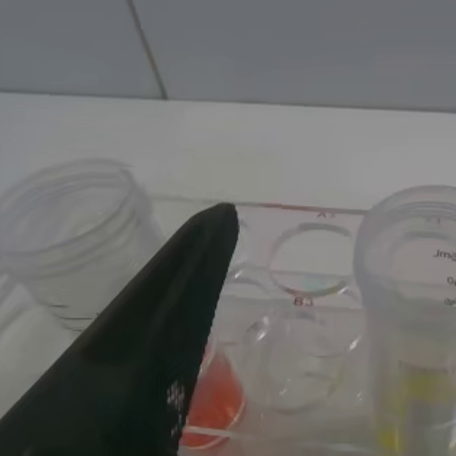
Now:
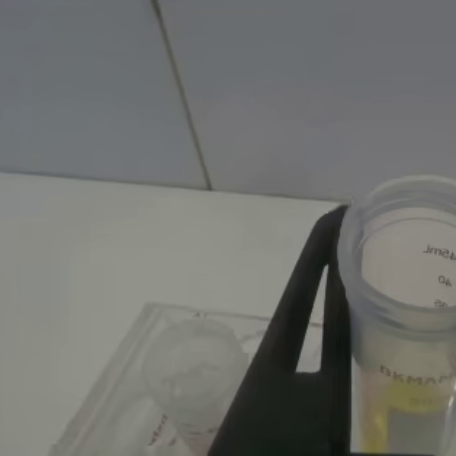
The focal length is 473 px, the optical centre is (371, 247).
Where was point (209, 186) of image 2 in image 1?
[164, 94]
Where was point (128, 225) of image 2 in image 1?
[69, 139]
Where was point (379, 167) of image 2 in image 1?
[361, 58]
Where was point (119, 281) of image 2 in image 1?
[58, 199]
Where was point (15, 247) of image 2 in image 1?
out of view
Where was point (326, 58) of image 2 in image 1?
out of view
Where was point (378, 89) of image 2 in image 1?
out of view
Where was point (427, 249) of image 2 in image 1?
moved
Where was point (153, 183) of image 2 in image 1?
[98, 93]
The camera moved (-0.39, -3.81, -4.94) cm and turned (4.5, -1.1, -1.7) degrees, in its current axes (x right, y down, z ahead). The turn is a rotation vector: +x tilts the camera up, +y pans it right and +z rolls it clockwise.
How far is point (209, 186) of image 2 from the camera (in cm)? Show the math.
Same point in image 1: (164, 94)
Lens distortion: small
With the camera's turn undone = (164, 94) rotated by (-4.5, 1.1, 1.7) degrees = (183, 129)
Parallax in y = 129 - 186 = -57 px
Pixels from centre = 129 - 247 = -118 px
Depth = (focal length · move down - pixels from centre · move ahead) / parallax = (473 · (-3.81) - (-118) · (-4.94)) / (-57) = (-1802.13 - 582.92) / (-57) = -2385.05 / (-57) = 41.8 cm
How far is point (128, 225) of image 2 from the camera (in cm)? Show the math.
Same point in image 1: (69, 139)
Lens distortion: small
With the camera's turn undone = (69, 139) rotated by (-4.5, 1.1, 1.7) degrees = (89, 170)
Parallax in y = 170 - 225 = -55 px
Pixels from centre = 170 - 247 = -77 px
Depth = (focal length · move down - pixels from centre · move ahead) / parallax = (473 · (-3.81) - (-77) · (-4.94)) / (-55) = (-1802.13 - 380.38) / (-55) = -2182.51 / (-55) = 39.7 cm
